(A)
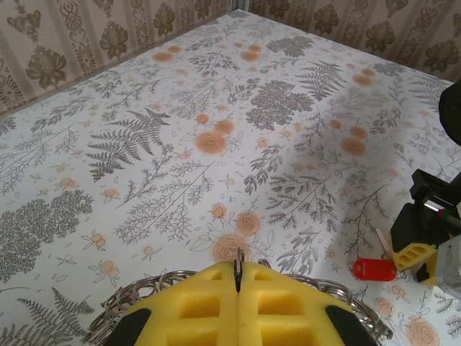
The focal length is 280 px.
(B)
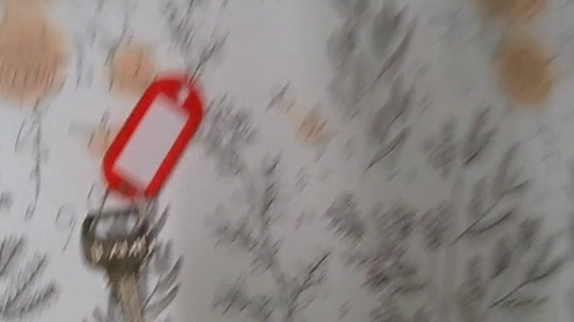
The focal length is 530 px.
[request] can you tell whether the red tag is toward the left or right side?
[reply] left
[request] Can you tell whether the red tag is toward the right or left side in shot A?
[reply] right
